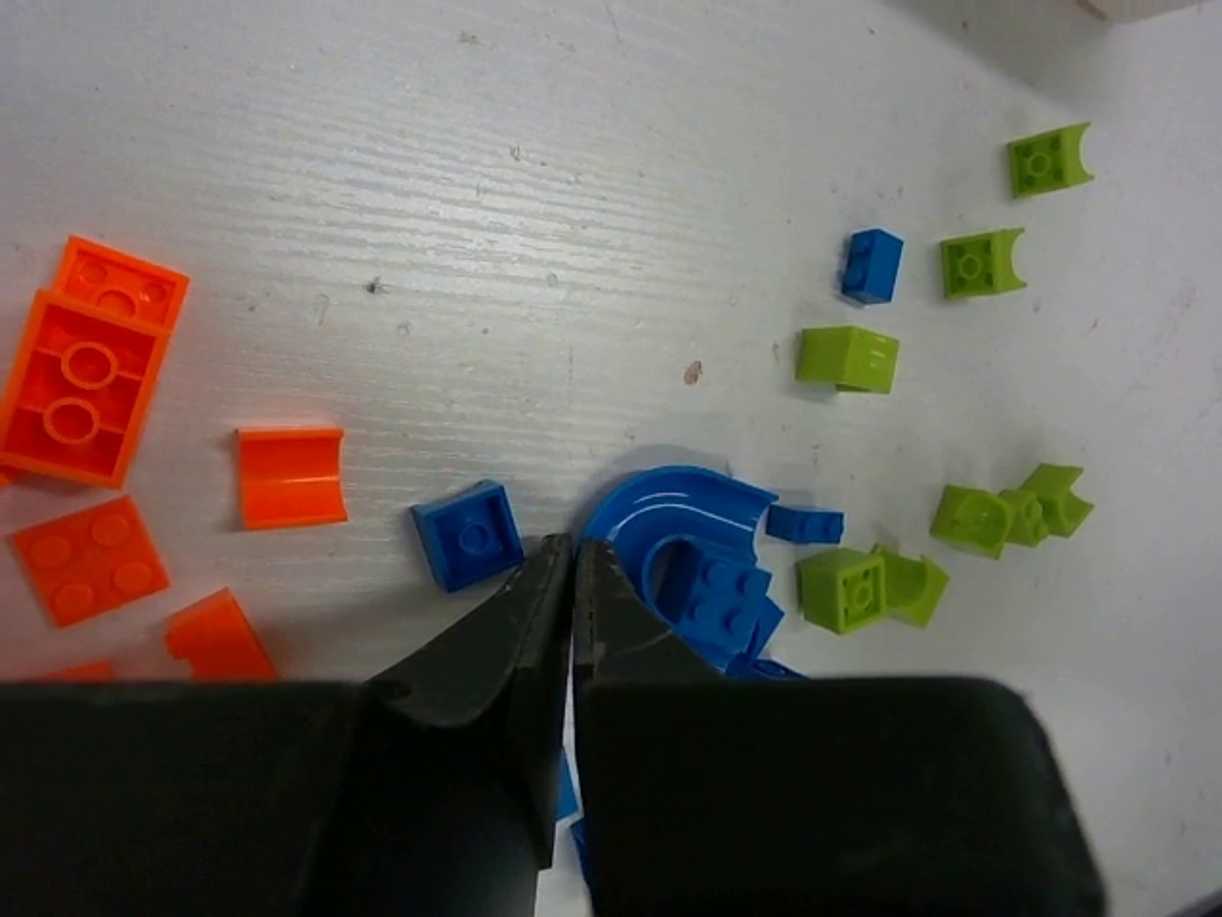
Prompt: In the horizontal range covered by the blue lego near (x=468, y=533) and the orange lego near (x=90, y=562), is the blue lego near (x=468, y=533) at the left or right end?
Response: Right

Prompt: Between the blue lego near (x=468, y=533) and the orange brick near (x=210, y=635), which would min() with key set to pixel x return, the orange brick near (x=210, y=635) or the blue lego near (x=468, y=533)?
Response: The orange brick

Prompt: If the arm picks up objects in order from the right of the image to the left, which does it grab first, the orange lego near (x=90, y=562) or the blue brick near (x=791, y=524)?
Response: The blue brick

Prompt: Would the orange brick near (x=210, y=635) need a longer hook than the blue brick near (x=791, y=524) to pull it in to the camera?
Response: No

